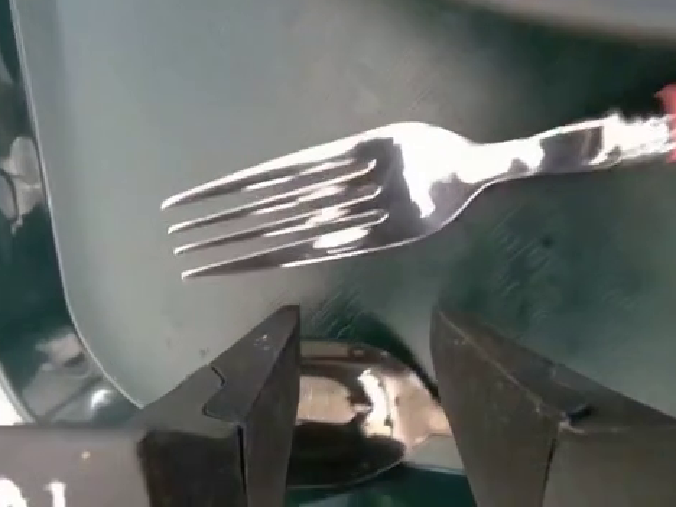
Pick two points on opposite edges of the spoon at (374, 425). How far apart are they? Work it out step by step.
Actual size ≈ 3.1 cm
Edges: (374, 348), (374, 475)
Size in the image = 475 - 348 = 127 px
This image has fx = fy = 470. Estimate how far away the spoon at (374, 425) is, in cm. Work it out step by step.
Distance from the camera = focal length · actual size / size in the image = 470 · 3.1 / 127 = 11.5 cm
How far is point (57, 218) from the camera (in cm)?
15.2
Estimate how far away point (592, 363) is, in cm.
10.5
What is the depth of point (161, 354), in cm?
14.7
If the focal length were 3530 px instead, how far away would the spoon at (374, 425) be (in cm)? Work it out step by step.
Distance from the camera = focal length · actual size / size in the image = 3530 · 3.1 / 127 = 86.2 cm
